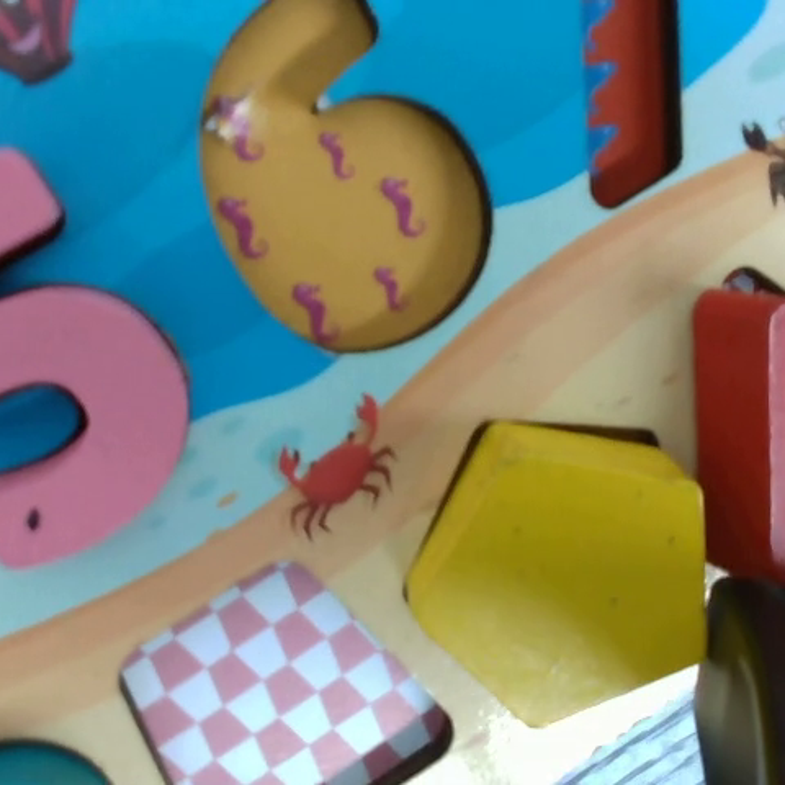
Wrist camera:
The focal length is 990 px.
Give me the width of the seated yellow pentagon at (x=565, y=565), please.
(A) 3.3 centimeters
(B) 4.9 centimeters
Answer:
(A)
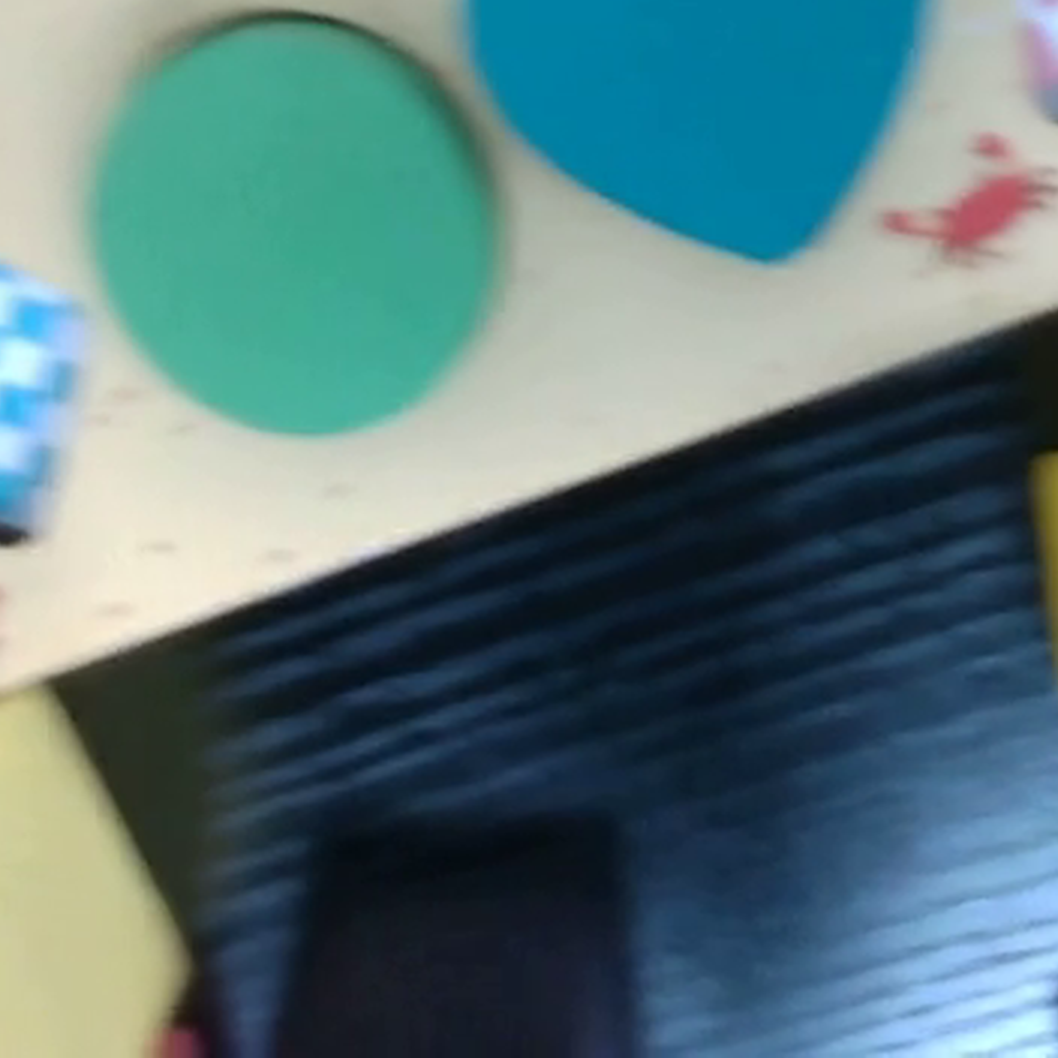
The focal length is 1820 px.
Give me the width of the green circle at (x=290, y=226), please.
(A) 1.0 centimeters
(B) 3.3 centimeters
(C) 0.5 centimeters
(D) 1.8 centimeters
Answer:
(B)
